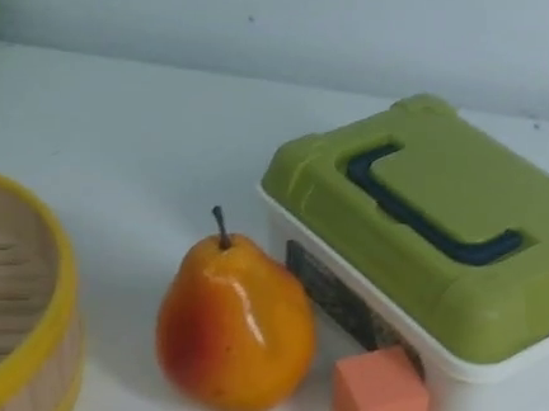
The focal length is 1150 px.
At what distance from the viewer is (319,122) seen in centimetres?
82.3

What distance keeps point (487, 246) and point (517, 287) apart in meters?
0.03

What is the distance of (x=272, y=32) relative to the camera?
86.8cm

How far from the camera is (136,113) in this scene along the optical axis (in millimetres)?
830

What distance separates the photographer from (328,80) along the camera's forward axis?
879 millimetres

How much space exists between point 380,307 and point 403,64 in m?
0.33

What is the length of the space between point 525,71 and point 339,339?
12.07 inches

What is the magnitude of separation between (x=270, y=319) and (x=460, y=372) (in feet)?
0.30

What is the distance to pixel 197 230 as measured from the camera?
0.71 meters

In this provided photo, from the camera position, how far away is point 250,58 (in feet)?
2.91

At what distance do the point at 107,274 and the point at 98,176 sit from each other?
105 millimetres

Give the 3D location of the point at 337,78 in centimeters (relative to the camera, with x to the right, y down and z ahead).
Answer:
(4.8, -9.7, 87.6)

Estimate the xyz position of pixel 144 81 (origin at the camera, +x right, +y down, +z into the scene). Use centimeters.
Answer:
(-9.8, -9.3, 86.6)

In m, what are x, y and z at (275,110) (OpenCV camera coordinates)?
(0.000, -0.069, 0.836)

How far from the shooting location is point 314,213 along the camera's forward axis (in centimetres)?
60.5

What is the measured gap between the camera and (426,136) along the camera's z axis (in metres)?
0.64

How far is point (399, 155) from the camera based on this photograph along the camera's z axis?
625mm

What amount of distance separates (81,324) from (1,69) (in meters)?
0.35
